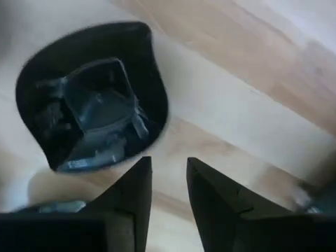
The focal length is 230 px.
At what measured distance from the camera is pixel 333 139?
166 mm

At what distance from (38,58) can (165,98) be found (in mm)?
72

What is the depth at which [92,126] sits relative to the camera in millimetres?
127

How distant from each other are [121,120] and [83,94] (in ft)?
0.083

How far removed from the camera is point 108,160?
136 mm

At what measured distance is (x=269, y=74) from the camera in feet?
0.484

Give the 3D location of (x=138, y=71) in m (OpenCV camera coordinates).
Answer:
(-0.016, -0.029, 0.123)

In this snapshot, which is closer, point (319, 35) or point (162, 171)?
point (319, 35)

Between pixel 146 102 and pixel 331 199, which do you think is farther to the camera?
pixel 331 199

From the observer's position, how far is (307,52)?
5.59 inches

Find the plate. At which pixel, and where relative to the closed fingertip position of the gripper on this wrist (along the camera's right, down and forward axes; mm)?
(92, 105), offset (-43, -30, 14)

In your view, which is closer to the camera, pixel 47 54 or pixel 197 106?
pixel 47 54

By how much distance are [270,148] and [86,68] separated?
13.5 cm

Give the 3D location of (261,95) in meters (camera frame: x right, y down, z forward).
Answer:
(0.060, -0.020, 0.153)

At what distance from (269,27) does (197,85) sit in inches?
2.03

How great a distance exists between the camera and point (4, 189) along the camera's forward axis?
185 millimetres

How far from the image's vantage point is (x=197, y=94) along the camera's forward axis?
0.501 feet

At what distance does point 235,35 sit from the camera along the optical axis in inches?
5.44
